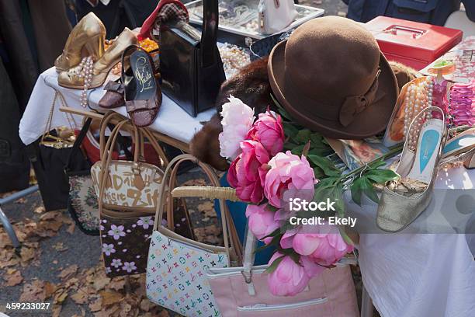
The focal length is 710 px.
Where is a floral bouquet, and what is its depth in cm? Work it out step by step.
Pixel: (286, 178)
Endpoints: (231, 95), (327, 266)
Apparent size = √((327 - 231)² + (266 - 95)²) = 196 px
Actual size ≈ 37.1 cm
Depth = focal length · actual size / apparent size = 710 · 37.1 / 196 = 134.4 cm
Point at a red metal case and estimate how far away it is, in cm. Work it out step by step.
Pixel: (412, 40)
Endpoints: (365, 26), (453, 46)
Apparent size = √((453 - 365)² + (46 - 26)²) = 90 px
Actual size ≈ 22.7 cm
Depth = focal length · actual size / apparent size = 710 · 22.7 / 90 = 179.1 cm
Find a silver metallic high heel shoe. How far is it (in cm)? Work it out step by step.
Pixel: (414, 172)
Endpoints: (390, 231), (438, 108)
Apparent size = √((438 - 390)² + (231 - 108)²) = 132 px
Actual size ≈ 24.5 cm
Depth = focal length · actual size / apparent size = 710 · 24.5 / 132 = 131.8 cm
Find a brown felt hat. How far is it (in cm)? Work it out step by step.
Pixel: (334, 78)
Endpoints: (283, 41), (387, 120)
Apparent size = √((387 - 283)² + (120 - 41)²) = 131 px
Actual size ≈ 26.1 cm
Depth = focal length · actual size / apparent size = 710 · 26.1 / 131 = 141.5 cm
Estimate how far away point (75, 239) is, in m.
2.342
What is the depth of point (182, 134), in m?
1.669
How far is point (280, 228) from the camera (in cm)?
135.1
